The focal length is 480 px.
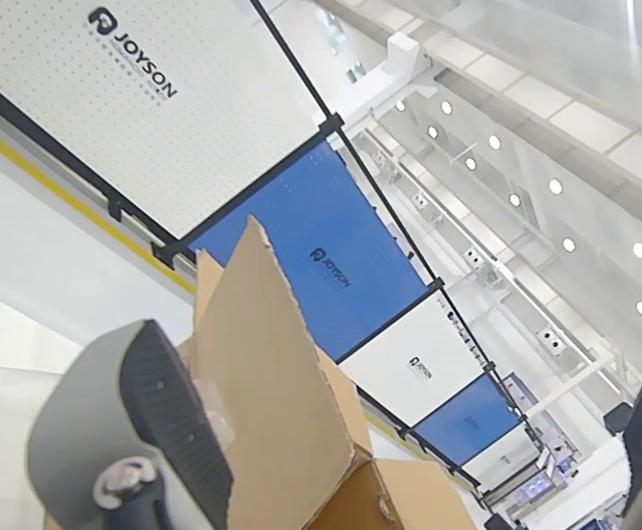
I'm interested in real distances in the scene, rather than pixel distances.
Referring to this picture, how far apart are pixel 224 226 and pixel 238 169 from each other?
331mm

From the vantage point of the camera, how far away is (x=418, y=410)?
4376 mm

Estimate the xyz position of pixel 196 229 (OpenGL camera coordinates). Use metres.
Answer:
(-0.642, 0.178, -2.707)

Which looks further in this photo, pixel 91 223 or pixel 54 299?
pixel 91 223

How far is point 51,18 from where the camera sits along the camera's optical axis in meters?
2.05

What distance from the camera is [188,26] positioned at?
2.20 metres

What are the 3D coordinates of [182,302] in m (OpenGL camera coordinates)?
(-0.682, -0.189, -2.530)

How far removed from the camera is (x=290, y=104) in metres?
2.51

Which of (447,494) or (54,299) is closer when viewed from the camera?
(447,494)

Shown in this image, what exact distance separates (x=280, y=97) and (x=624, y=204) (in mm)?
5882

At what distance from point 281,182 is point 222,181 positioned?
30.5cm

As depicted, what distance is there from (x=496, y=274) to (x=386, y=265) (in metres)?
5.10

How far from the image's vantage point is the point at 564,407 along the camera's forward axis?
659.2 cm

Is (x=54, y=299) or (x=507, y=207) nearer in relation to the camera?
(x=54, y=299)

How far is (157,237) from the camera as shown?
104.60 inches

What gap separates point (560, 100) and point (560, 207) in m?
1.70

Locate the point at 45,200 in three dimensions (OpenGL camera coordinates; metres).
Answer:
(-1.075, 0.245, -2.119)

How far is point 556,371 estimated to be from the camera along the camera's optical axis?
6894 mm

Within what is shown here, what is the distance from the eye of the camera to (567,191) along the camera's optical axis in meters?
7.34

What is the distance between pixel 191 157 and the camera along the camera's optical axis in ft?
8.19

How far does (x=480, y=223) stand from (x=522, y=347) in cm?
231.3

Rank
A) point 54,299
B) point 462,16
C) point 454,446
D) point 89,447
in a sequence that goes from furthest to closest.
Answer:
point 462,16 > point 454,446 > point 54,299 > point 89,447

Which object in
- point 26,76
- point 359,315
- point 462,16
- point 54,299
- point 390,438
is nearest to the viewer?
point 54,299
